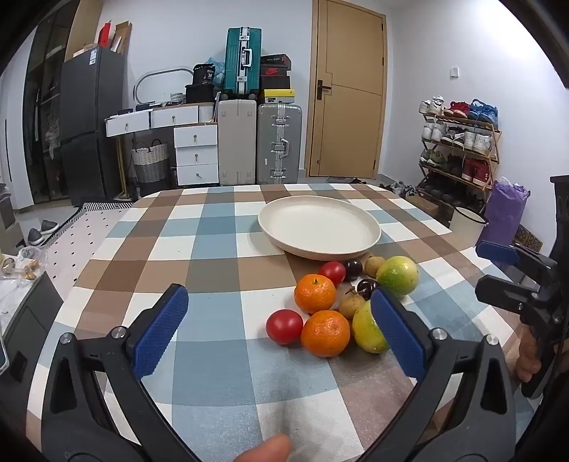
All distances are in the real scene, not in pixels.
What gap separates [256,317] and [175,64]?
2569 mm

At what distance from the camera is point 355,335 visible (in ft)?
0.597

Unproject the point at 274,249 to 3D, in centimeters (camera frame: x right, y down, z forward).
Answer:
(-0.8, 4.2, 35.3)

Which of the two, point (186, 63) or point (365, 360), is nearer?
point (365, 360)

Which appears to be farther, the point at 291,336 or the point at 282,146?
the point at 282,146

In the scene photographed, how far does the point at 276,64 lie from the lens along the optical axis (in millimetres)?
1681

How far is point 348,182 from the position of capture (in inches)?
99.72

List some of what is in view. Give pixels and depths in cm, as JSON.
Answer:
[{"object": "shoe rack", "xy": [458, 141], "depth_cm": 117.3}, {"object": "cream plate", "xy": [320, 225], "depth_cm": 42.4}, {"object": "wooden door", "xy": [346, 92], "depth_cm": 222.0}]

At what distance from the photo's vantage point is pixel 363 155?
2634mm

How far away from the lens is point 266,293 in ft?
0.866

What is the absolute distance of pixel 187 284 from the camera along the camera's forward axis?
0.863 feet

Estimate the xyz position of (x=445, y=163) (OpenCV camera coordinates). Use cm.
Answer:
(145.6, -52.3, 145.9)

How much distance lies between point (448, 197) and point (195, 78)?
2.390m

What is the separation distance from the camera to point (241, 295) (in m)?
0.258

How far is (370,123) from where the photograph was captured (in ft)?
7.999

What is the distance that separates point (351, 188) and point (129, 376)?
2.298 feet

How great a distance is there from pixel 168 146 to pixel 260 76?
1.127 m

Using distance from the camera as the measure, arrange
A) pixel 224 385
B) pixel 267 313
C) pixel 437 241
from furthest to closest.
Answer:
pixel 437 241 → pixel 267 313 → pixel 224 385
